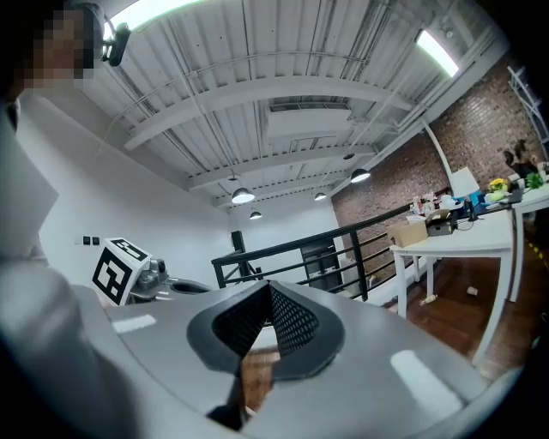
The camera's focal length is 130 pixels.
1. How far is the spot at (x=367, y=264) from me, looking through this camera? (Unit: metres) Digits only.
4.60
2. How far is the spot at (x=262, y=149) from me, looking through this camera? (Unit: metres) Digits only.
2.81
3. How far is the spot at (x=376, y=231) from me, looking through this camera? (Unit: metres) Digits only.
4.01
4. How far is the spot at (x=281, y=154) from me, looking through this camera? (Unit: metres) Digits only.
3.07
